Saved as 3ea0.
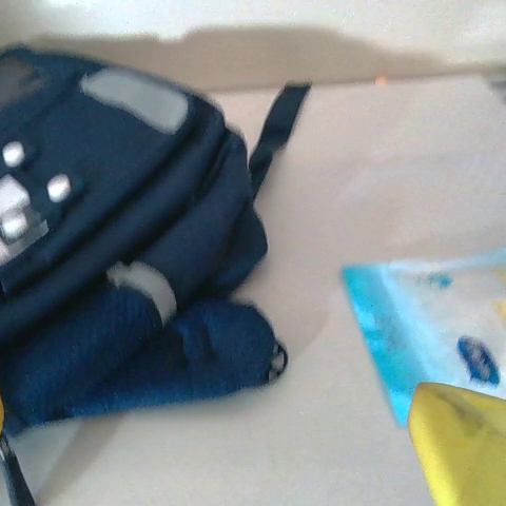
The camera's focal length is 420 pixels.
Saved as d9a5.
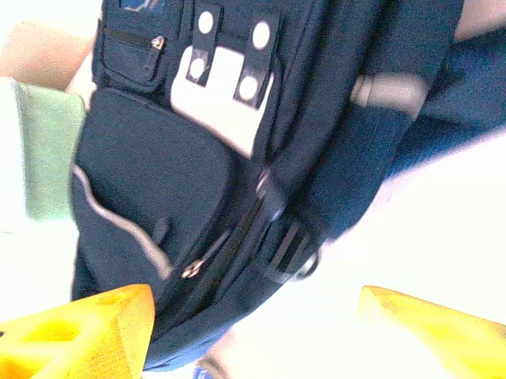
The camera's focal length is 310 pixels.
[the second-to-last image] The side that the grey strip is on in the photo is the left.
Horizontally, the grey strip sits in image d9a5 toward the right.
